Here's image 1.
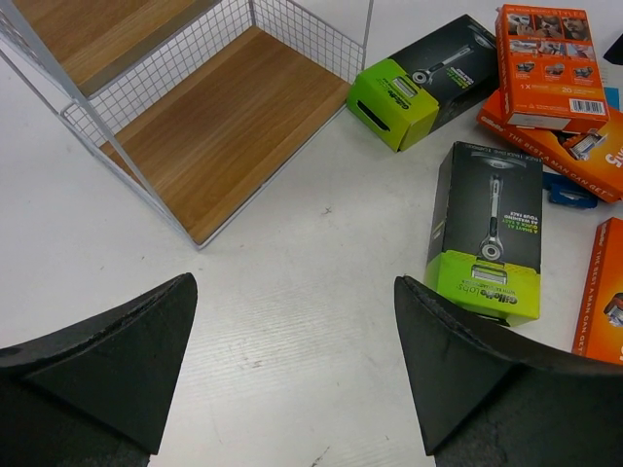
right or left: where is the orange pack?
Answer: Right
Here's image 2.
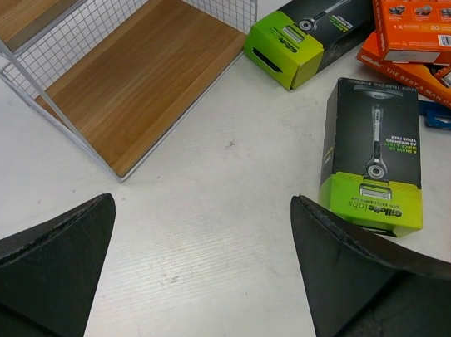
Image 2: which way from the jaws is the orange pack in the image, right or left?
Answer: Right
